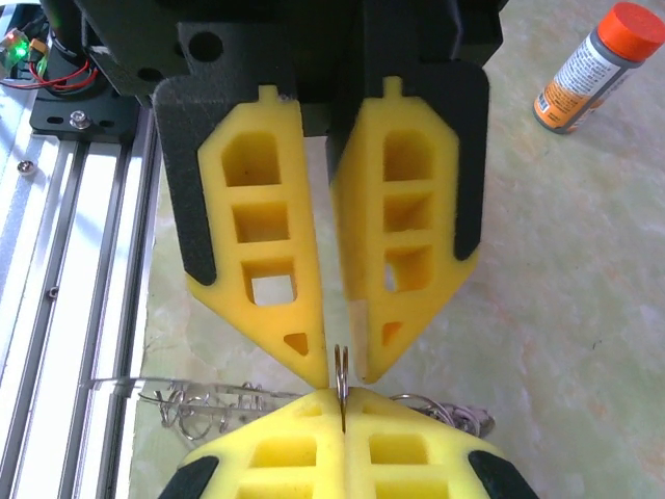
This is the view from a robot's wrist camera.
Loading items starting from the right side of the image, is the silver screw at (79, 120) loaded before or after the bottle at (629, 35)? after
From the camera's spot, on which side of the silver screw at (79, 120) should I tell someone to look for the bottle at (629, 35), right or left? right
